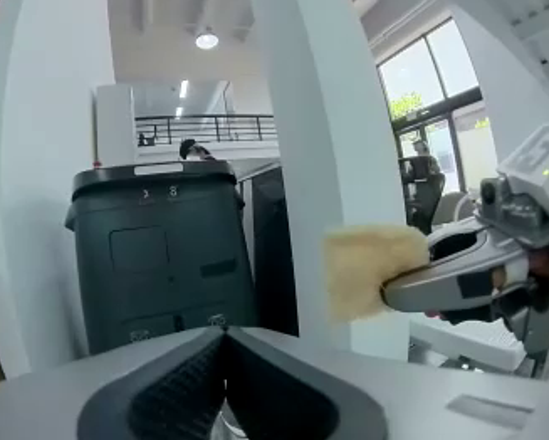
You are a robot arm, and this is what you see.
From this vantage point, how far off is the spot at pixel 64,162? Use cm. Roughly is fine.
86 centimeters
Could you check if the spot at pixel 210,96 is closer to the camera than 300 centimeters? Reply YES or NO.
NO
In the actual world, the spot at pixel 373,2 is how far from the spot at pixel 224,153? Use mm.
5078 millimeters
